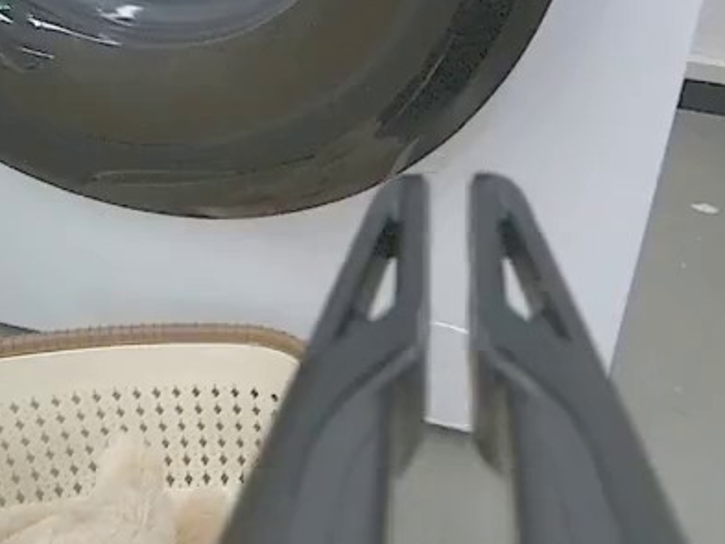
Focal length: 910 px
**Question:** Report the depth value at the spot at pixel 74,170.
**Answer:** 54.8 centimeters

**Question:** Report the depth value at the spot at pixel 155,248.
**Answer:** 63.5 centimeters

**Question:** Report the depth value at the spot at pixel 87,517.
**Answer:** 47.8 centimeters

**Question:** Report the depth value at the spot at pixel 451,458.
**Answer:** 69.6 centimeters

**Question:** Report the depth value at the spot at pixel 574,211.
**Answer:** 50.7 centimeters

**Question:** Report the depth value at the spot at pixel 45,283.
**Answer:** 70.2 centimeters

